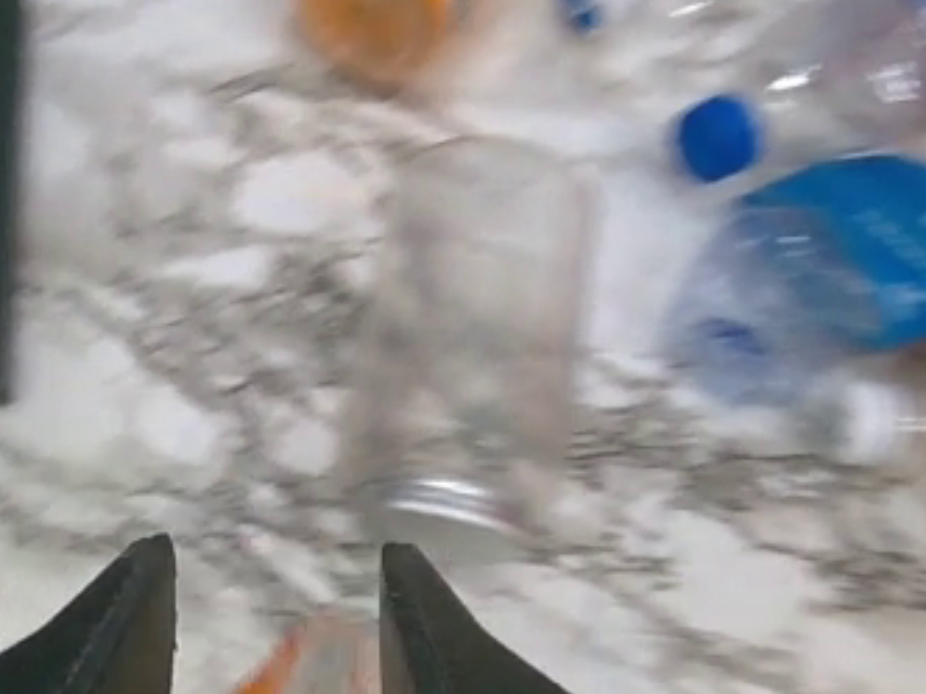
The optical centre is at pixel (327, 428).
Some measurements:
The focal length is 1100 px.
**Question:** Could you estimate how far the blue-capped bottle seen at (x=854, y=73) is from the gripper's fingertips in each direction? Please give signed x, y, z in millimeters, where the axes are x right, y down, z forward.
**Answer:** (216, -159, 280)

